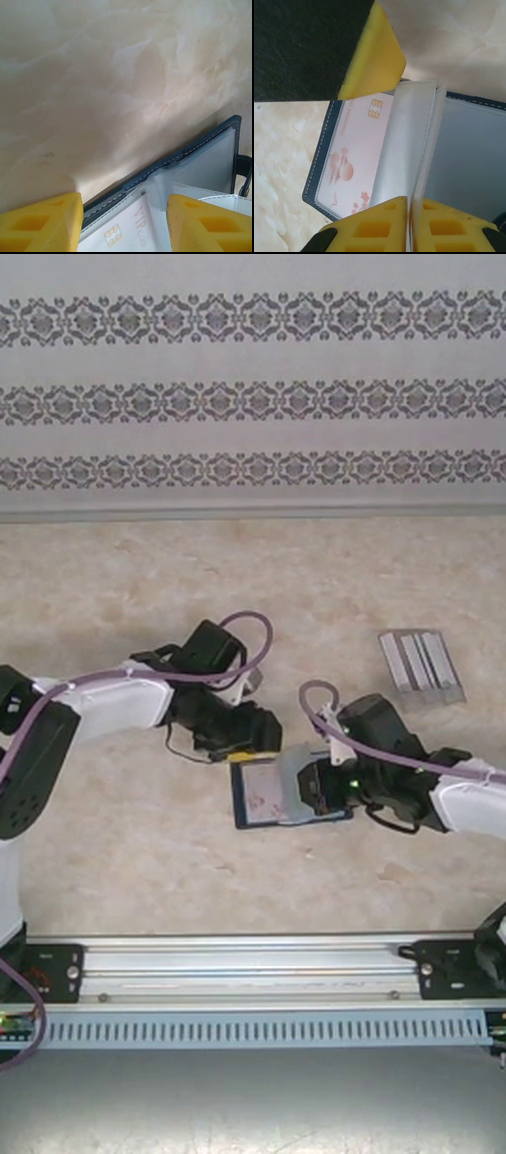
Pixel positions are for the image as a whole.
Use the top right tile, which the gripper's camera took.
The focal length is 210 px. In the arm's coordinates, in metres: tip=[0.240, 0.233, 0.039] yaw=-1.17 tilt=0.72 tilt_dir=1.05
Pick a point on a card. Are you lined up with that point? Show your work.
Card: at (353, 152)
Where the gripper would land if lowered straight down: (431, 195)
Error right in the image ≈ -0.053 m
Error up in the image ≈ 0.024 m
Image right, in the arm's axes = (cos(yaw), sin(yaw)) = (cos(-1.17), sin(-1.17)) = (0.390, -0.921)
Image up, in the arm's axes = (-sin(yaw), cos(yaw)) = (0.921, 0.390)
Move = error right · image right + error up · image up = -0.053 · (0.390, -0.921) + 0.024 · (0.921, 0.390) = (0.001, 0.058) m
Target = tip + move = (0.240, 0.233) + (0.001, 0.058) = (0.241, 0.291) m
Distance to move = √(0.001² + 0.058²) = 0.058 m
Lined up (within 0.02 m)? 0.058 ≥ 0.02, so no
